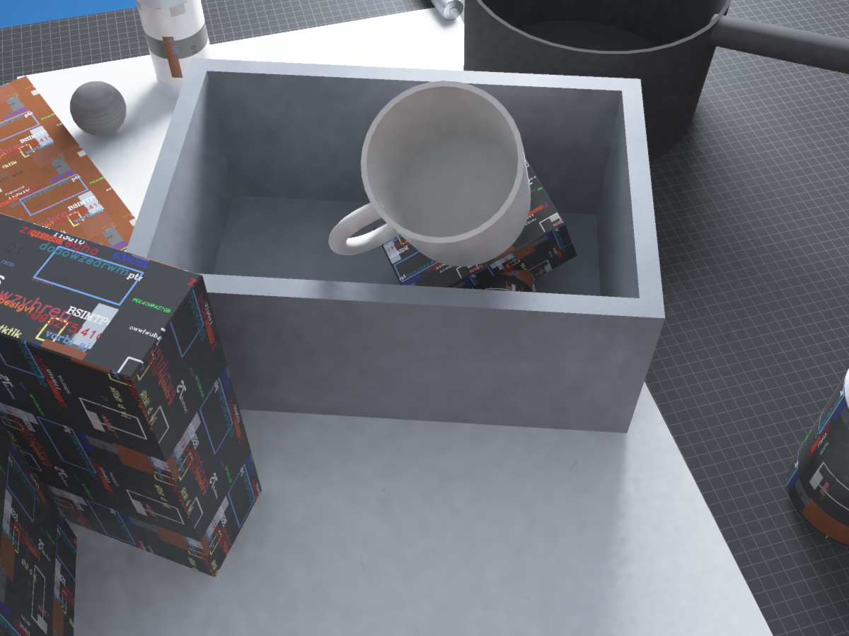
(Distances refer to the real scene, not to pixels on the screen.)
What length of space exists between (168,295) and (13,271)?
0.072 metres

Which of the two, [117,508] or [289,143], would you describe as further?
[289,143]

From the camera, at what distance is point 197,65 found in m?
0.648

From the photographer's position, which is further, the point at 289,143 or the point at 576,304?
the point at 289,143

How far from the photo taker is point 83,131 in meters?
0.785

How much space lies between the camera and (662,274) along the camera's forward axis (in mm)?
698

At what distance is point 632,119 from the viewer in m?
0.617

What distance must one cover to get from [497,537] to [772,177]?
381mm

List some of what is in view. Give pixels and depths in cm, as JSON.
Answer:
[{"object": "ball", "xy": [97, 108], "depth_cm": 75.0}, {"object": "box", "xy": [122, 395], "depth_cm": 40.9}]

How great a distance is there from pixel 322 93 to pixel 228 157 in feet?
0.321

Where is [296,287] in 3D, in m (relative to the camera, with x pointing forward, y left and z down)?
(0.532, 0.070, -0.016)

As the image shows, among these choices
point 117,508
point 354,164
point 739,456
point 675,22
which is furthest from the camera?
point 675,22

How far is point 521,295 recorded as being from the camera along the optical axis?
20.83 inches

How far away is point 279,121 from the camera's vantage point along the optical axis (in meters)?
0.676

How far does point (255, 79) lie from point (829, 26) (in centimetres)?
54.2

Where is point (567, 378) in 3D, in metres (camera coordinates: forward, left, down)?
(0.571, -0.084, 0.036)

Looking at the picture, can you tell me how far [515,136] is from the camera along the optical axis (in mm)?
498

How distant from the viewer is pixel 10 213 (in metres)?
0.708
